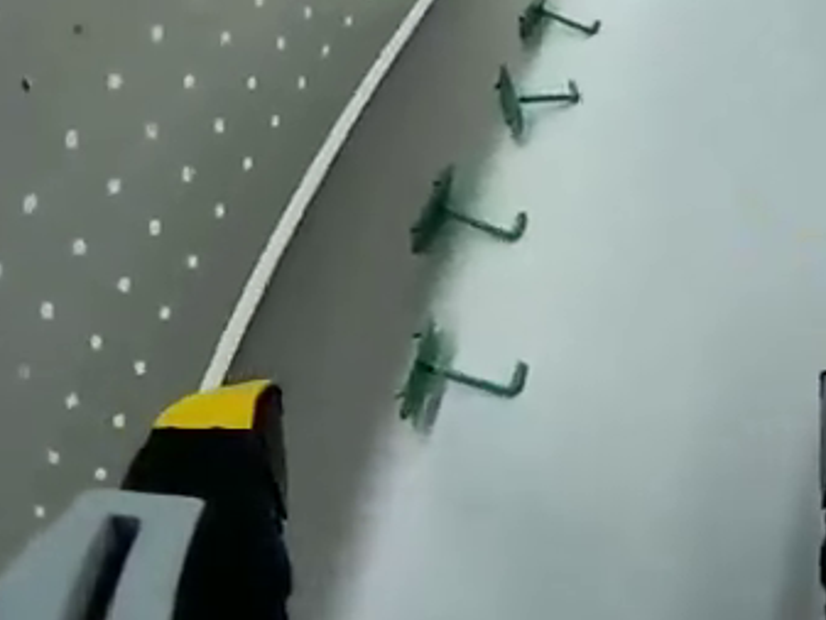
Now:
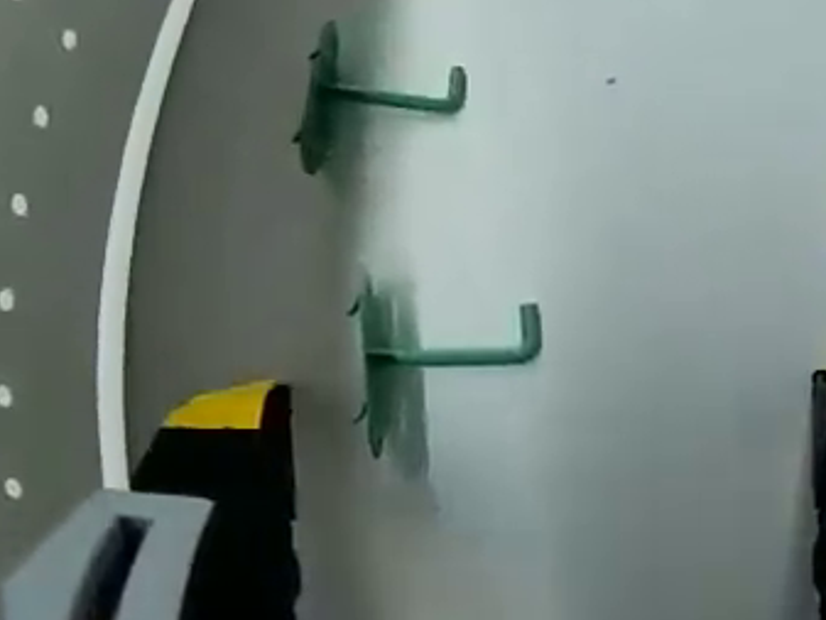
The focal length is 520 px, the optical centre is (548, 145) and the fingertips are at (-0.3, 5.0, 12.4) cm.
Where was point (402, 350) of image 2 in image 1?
[439, 365]
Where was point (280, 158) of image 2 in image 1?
[397, 244]
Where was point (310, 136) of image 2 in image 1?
[422, 231]
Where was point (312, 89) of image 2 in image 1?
[430, 203]
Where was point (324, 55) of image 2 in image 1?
[442, 184]
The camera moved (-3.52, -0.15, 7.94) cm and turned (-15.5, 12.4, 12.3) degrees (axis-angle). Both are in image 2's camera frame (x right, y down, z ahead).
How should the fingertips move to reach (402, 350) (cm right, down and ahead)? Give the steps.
In image 1: (439, 365)
Lens distortion: too large to triangulate
Depth by eye ≈ 11.9 cm
Right of the camera ≈ -3.6 cm
Down from the camera ≈ 5.1 cm
Offset = (right, down, depth) − fingertips = (-3.6, 5.1, 11.9) − (-0.3, 5.0, 12.4) = (-3.3, 0.1, -0.5) cm
Is that point where the fingertips would close? maybe
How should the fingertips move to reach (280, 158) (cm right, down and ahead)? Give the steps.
In image 1: (397, 244)
Lens distortion: too large to triangulate
Depth by eye ≈ 14.1 cm
Right of the camera ≈ -8.0 cm
Down from the camera ≈ 0.4 cm
Offset = (right, down, depth) − fingertips = (-8.0, 0.4, 14.1) − (-0.3, 5.0, 12.4) = (-7.7, -4.6, 1.7) cm
Is that point where the fingertips would close? no
